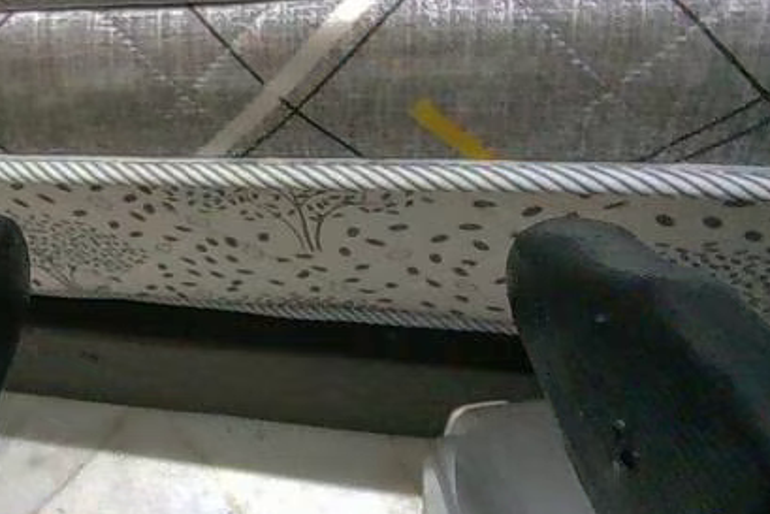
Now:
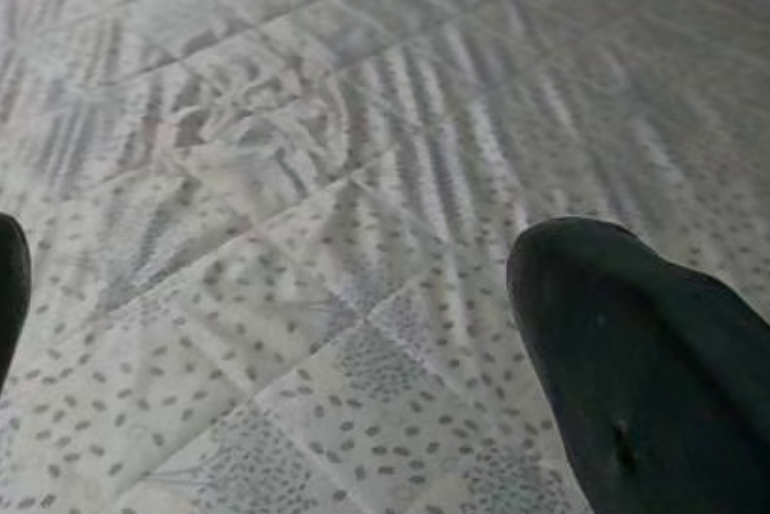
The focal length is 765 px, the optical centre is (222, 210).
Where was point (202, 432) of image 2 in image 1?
out of view
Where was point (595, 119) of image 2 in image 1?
out of view
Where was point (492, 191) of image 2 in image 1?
out of view
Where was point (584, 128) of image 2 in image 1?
out of view
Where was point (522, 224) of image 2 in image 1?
out of view
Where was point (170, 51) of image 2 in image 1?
out of view
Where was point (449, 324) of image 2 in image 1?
out of view
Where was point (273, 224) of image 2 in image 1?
out of view
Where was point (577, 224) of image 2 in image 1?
on the gripper
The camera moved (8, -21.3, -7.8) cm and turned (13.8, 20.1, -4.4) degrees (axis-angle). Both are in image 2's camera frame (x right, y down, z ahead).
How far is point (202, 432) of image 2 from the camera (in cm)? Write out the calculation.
Same point in image 1: out of view, so can't triangulate
Depth ≈ 41.4 cm
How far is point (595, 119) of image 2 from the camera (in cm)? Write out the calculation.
Same point in image 1: out of view, so can't triangulate
Depth ≈ 66.0 cm
